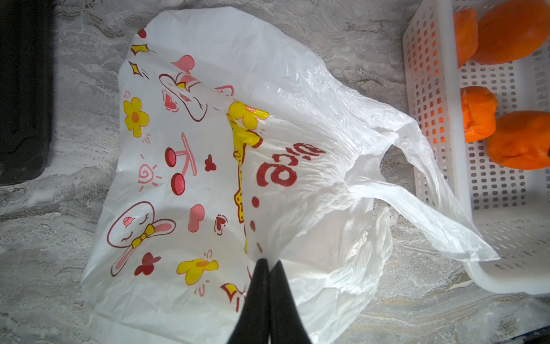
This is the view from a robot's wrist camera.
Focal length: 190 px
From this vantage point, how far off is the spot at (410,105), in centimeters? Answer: Somewhere near 28.5 centimeters.
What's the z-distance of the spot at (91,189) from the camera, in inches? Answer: Depth: 10.6 inches.
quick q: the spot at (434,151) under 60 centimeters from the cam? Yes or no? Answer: yes
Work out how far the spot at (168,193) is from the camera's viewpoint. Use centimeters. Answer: Maybe 23.6 centimeters.
